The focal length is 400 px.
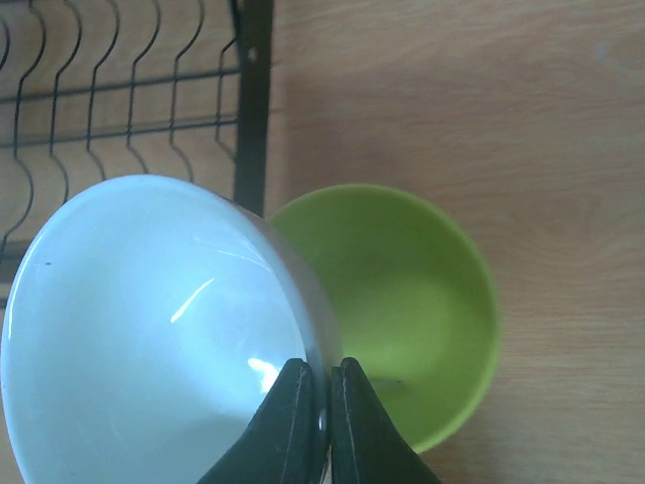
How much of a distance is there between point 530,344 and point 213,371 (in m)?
0.182

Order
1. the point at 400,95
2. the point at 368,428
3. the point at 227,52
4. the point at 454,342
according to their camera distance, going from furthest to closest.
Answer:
the point at 227,52
the point at 400,95
the point at 454,342
the point at 368,428

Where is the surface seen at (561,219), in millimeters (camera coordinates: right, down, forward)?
(145, -12, 234)

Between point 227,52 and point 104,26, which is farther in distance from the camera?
point 104,26

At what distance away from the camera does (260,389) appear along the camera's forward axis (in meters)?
0.151

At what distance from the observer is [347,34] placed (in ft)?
0.915

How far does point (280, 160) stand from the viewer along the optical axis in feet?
0.917

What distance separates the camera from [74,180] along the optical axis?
0.320 metres

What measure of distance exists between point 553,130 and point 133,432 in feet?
0.885

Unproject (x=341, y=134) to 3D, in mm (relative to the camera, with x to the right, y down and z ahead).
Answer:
(15, -72, 272)

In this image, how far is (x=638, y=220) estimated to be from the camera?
225 mm

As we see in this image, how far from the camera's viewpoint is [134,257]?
0.141m

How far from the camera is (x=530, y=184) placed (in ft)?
0.789

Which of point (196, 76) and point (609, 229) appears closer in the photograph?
point (609, 229)

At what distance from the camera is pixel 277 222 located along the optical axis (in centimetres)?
17.4

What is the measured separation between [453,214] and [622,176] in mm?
98

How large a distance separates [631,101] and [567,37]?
0.055 m

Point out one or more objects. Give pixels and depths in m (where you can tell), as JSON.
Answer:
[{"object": "white bowl", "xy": [151, 323], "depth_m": 0.153}, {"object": "yellow-green bowl", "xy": [413, 303]}]
